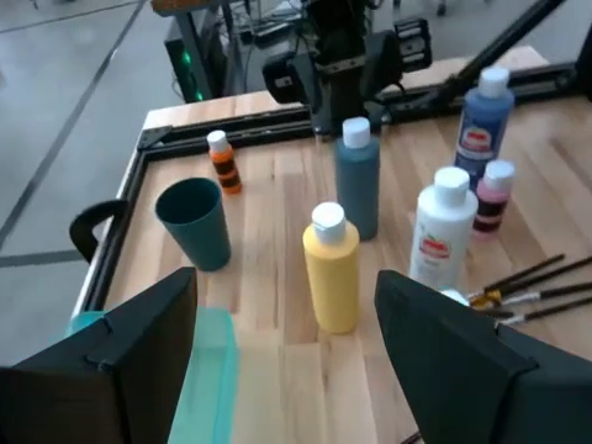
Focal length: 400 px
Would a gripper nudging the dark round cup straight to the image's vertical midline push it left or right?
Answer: right
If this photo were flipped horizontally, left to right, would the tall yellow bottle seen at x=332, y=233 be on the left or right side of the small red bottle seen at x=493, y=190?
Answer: right
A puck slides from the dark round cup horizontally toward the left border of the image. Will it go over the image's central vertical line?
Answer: no
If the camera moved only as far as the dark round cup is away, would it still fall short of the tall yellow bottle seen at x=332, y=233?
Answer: no
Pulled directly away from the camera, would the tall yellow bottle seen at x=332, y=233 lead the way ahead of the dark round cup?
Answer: no
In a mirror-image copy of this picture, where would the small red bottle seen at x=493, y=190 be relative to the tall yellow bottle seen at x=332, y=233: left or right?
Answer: left
